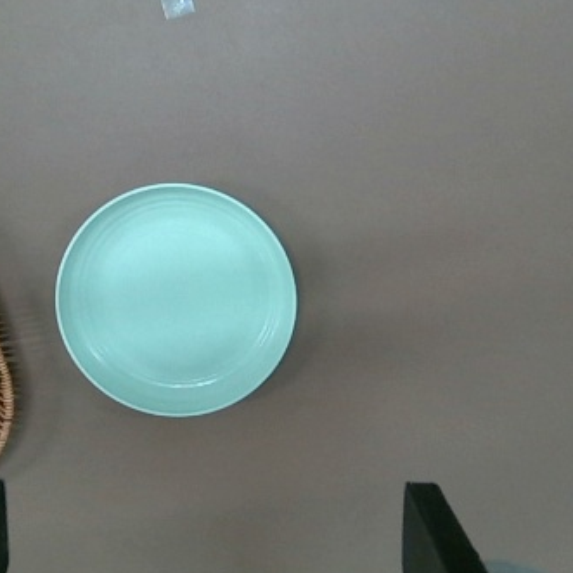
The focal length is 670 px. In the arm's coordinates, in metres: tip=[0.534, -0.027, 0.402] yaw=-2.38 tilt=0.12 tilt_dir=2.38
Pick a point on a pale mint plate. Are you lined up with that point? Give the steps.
Pale mint plate: at (177, 296)
Spot straight below the gripper: (233, 218)
Offset right in the picture ≈ -0.049 m
Offset up in the picture ≈ -0.068 m
Picture right, in the arm's axes = (cos(yaw), sin(yaw)) = (cos(-2.38), sin(-2.38)) = (-0.724, -0.690)
Picture up, in the arm's axes = (-sin(yaw), cos(yaw)) = (0.690, -0.724)
Move = offset right × picture right + offset up × picture up = -0.049 × (-0.724, -0.690) + (-0.068) × (0.690, -0.724) = (-0.011, 0.083) m
New position = tip + move = (0.534, -0.027) + (-0.011, 0.083) = (0.523, 0.056) m
Distance to move = √((-0.011)² + 0.083²) = 0.084 m
Lined up (within 0.02 m)? 0.084 ≥ 0.02, so no
